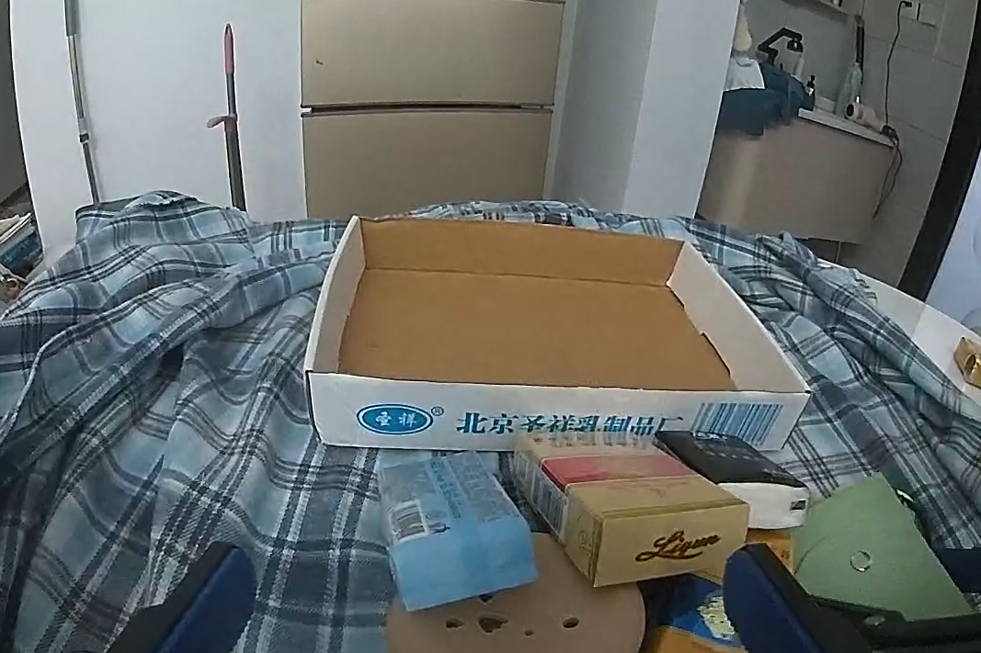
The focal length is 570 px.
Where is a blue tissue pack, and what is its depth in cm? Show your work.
Pixel: (456, 536)
Edges: (384, 534), (516, 508)
Apparent size = sqrt((516 - 384)^2 + (534 - 508)^2) = 135 px
Actual size ≈ 4.1 cm
Depth = focal length * actual size / apparent size = 570 * 4.1 / 135 = 17.3 cm
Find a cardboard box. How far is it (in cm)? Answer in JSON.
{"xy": [451, 333], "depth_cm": 33.2}
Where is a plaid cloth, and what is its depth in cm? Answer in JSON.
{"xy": [17, 541], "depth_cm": 15.7}
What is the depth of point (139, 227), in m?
0.358
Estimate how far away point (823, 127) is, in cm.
130.7
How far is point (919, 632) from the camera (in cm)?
12.1
